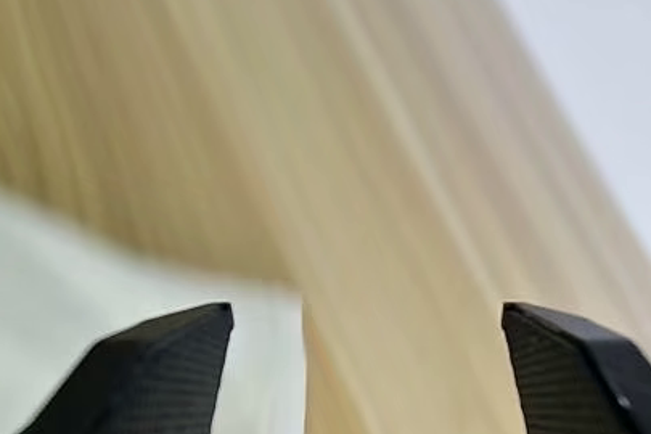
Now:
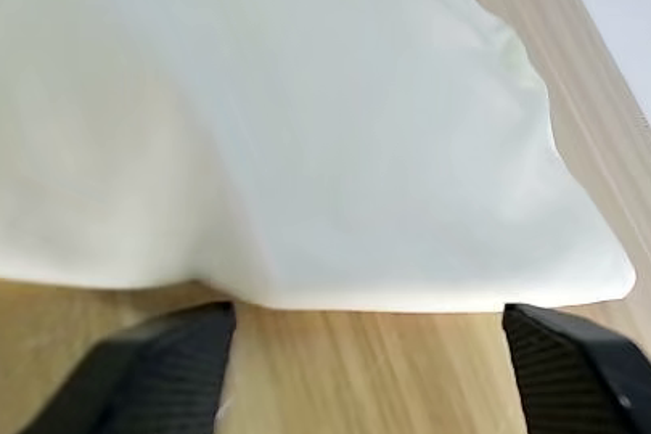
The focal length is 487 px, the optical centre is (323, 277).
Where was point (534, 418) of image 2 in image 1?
on the gripper
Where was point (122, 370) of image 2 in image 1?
on the gripper
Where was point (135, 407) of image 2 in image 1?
on the gripper
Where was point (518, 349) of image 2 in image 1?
on the gripper
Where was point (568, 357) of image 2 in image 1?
on the gripper
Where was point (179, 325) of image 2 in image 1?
on the gripper
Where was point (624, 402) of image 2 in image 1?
on the gripper
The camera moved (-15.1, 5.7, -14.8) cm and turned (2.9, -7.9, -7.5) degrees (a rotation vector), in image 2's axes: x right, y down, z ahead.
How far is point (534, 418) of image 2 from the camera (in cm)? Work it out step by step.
In image 1: it moves with the camera, so can't triangulate
Depth by eye ~ 8.6 cm
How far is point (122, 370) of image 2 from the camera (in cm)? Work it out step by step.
In image 1: it moves with the camera, so can't triangulate
Depth by eye ~ 6.7 cm
